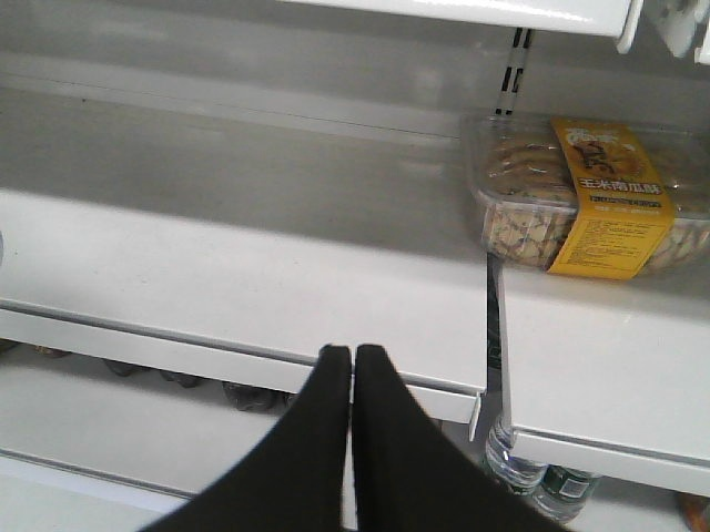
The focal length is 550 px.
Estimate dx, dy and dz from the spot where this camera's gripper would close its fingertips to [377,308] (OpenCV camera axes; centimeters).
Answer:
(1.7, 2.0, 34.8)

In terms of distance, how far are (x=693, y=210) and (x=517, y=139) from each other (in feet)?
0.53

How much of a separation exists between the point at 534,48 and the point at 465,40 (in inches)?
2.86

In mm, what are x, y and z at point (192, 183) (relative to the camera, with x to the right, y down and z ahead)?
(-180, -73, 598)

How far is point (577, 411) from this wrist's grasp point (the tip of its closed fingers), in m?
0.33

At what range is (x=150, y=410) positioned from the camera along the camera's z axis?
683mm

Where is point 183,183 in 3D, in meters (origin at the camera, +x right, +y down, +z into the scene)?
(-0.189, -0.073, 0.598)

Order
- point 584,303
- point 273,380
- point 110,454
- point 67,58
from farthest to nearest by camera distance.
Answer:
point 67,58, point 110,454, point 584,303, point 273,380

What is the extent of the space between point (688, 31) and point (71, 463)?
27.57 inches

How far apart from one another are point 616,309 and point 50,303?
47.7 centimetres

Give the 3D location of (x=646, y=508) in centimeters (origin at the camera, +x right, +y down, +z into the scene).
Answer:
(26.8, 24.1, 51.7)

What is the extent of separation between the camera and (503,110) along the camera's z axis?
0.64m

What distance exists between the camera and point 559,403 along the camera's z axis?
40.3 cm

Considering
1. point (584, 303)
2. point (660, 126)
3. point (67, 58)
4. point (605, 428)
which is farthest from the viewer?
point (67, 58)

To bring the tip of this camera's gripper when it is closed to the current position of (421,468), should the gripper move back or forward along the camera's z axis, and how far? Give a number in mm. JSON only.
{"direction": "back", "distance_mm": 48}

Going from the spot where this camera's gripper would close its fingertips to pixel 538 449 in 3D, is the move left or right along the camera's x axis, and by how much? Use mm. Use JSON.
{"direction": "right", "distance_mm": 127}

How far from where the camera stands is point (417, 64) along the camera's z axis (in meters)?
0.62

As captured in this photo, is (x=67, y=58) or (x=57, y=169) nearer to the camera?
(x=57, y=169)

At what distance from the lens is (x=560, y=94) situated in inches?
24.27

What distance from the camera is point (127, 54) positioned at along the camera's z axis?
692 mm

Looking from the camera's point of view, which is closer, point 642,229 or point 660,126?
point 642,229

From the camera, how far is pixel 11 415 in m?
0.68

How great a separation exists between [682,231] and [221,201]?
1.400 ft

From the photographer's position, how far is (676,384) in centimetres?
42.3

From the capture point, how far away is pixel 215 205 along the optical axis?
1.866ft

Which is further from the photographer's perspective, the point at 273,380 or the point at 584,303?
the point at 584,303

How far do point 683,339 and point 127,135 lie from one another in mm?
625
